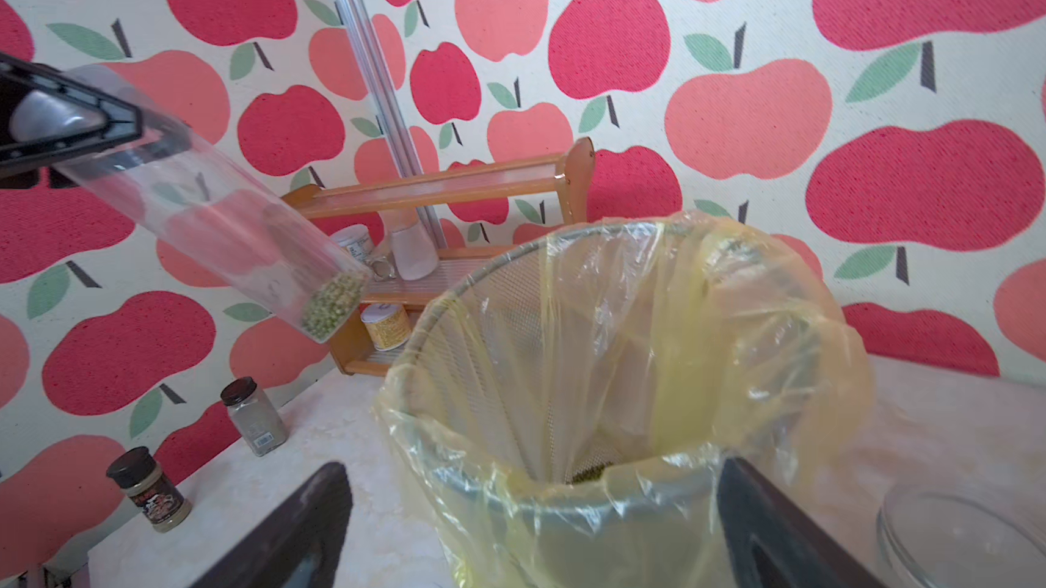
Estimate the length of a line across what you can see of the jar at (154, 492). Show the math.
Physical size ≈ 11.2 cm
Edge pixels: (121, 455), (180, 522)
Apparent size = √((180 − 121)² + (522 − 455)²) = 89 px
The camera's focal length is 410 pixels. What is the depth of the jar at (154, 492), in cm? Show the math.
Depth = focal length × physical size ÷ apparent size = 410 × 11.2 ÷ 89 = 51.6 cm
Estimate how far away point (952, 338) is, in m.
0.482
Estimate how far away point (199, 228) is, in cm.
22.3
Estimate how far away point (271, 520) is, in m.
0.073
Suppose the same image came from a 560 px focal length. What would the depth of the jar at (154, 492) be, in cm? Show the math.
Depth = focal length × physical size ÷ apparent size = 560 × 11.2 ÷ 89 = 70.5 cm
